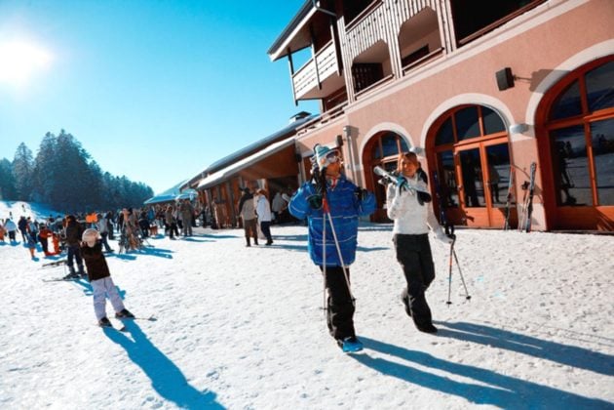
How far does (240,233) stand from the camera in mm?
15141

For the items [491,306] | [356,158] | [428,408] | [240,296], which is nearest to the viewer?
[428,408]

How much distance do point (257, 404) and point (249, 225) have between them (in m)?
8.29

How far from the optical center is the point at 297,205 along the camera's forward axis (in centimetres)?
325

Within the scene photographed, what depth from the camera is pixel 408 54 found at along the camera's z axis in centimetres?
1268

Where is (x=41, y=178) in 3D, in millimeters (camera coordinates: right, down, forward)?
(-47245, -4768, 64000)

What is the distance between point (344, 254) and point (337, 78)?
1370 centimetres

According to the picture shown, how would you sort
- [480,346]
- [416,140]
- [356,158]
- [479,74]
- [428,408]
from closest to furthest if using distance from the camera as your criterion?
[428,408]
[480,346]
[479,74]
[416,140]
[356,158]

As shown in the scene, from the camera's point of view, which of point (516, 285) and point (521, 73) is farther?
point (521, 73)

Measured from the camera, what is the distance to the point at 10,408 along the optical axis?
9.96ft

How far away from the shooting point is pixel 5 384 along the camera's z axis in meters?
3.52

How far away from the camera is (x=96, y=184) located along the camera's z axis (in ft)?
208

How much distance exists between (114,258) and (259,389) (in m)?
11.8

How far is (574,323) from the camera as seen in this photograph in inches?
127

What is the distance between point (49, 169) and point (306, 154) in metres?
63.3

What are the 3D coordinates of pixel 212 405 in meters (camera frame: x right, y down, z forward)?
(-0.69, 1.47, 2.63)

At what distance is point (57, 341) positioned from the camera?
4.57 m

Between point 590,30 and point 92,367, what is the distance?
882 cm

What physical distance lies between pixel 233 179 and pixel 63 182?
56.7m

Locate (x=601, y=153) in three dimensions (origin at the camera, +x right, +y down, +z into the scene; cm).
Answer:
(543, -94, 663)

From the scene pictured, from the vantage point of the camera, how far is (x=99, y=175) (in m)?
70.8

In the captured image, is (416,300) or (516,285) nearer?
(416,300)

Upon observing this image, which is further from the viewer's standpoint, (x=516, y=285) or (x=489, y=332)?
(x=516, y=285)
